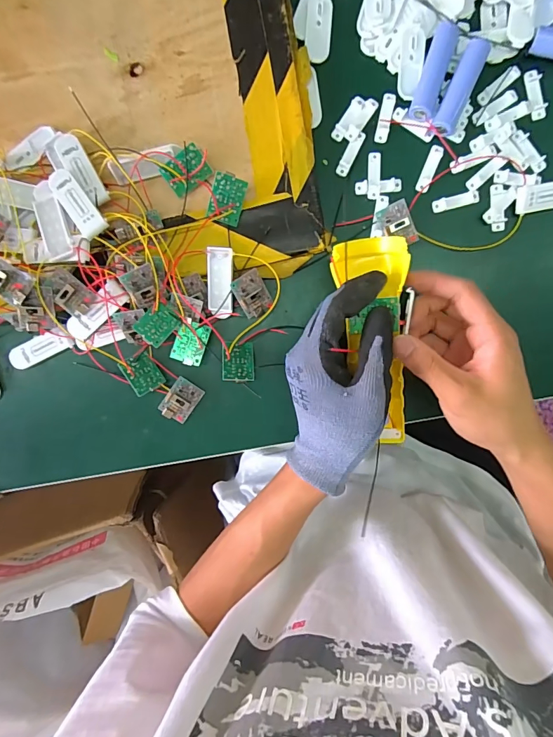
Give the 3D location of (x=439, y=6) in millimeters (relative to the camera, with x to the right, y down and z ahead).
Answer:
(123, -273, 302)

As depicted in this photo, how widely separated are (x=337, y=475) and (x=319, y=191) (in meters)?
0.23

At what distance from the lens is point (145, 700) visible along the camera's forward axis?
0.822 feet

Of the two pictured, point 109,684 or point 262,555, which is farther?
point 262,555

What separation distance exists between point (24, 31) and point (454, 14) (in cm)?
33.2

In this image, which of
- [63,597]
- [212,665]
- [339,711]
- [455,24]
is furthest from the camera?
[63,597]

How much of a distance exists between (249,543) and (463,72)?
1.309ft

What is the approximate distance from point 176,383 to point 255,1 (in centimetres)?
30.4

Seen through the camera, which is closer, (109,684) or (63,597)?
(109,684)

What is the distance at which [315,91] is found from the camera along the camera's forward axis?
1.044 feet

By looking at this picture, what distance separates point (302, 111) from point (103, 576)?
669mm

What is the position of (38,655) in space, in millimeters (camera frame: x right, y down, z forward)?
(-486, 587, 819)

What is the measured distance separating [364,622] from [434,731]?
7.4cm

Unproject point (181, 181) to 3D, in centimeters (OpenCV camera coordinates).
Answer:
(-7.4, -14.5, 31.0)

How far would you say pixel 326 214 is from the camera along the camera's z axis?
0.33 meters

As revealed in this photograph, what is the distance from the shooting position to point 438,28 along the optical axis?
0.994 ft

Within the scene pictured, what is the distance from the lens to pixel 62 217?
0.30 m

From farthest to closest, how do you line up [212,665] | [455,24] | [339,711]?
[455,24] > [212,665] > [339,711]

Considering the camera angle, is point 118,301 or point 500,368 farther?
point 118,301

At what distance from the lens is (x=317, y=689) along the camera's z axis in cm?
23.0

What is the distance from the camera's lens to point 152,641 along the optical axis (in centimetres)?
29.6

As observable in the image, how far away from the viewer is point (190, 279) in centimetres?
33.1

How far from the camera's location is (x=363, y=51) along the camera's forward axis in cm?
31.5
